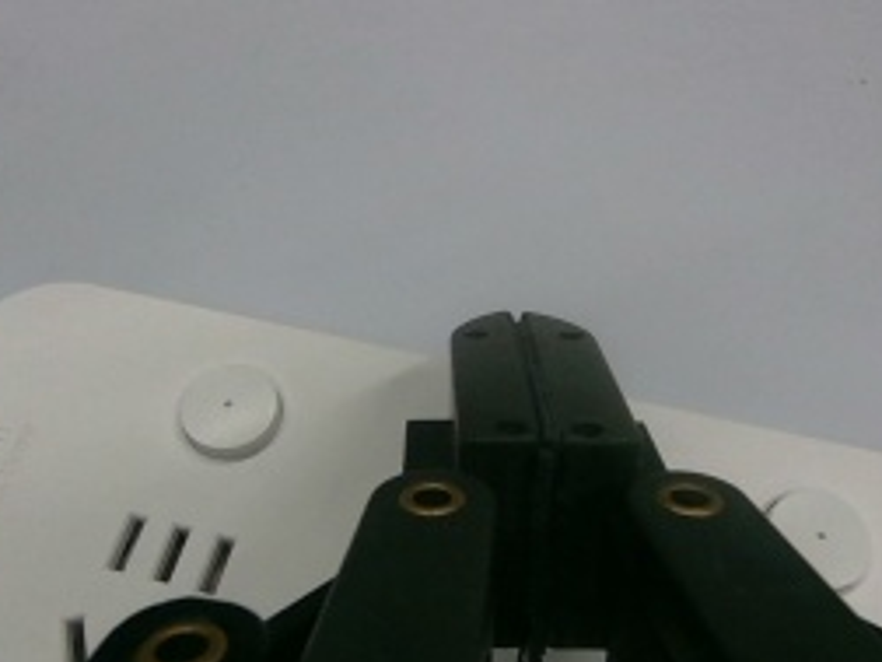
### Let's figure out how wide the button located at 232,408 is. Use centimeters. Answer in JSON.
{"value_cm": 1.5}

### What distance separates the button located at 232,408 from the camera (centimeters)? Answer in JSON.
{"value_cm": 11.0}

